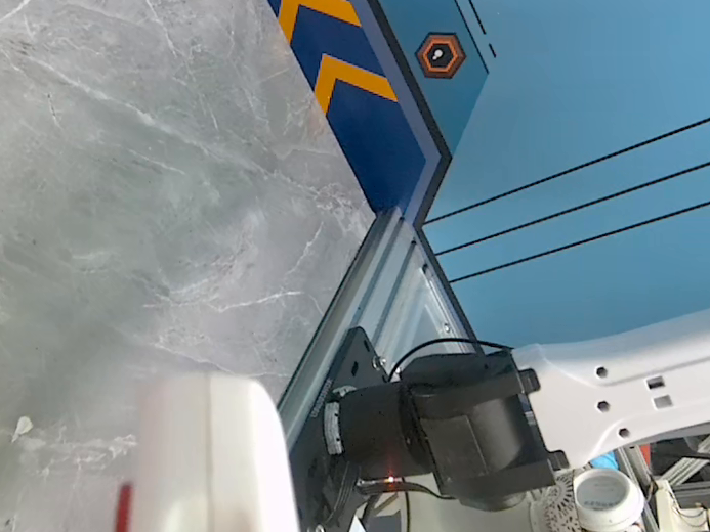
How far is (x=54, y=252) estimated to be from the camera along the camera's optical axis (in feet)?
1.122

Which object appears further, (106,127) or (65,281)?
(106,127)

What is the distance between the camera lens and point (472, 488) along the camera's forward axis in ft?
1.507

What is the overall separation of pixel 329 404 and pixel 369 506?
0.294 ft

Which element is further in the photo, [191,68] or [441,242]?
[441,242]

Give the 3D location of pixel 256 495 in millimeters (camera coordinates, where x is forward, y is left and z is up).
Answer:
(76, 11, -23)

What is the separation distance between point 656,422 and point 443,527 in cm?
27.1

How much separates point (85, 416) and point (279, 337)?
0.196m

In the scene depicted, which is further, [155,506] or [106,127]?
[106,127]

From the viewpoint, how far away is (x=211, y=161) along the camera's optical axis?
0.496 m

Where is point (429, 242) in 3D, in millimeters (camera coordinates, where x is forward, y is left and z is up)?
(813, -74, 26)

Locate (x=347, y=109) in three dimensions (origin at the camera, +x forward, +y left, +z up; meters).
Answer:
(0.757, 0.015, 0.160)

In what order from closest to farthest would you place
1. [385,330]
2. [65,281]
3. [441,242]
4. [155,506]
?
[155,506] → [65,281] → [385,330] → [441,242]

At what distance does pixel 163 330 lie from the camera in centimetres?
40.0

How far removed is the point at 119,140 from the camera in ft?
1.340

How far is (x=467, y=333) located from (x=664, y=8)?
370mm

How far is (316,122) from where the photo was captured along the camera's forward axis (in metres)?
0.673

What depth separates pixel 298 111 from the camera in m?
0.647

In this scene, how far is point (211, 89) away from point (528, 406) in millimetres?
303

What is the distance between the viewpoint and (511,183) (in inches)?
29.84

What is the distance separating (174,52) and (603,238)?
1.555ft

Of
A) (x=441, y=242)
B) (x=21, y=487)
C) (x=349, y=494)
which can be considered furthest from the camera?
(x=441, y=242)

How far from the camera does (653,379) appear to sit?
1.461ft
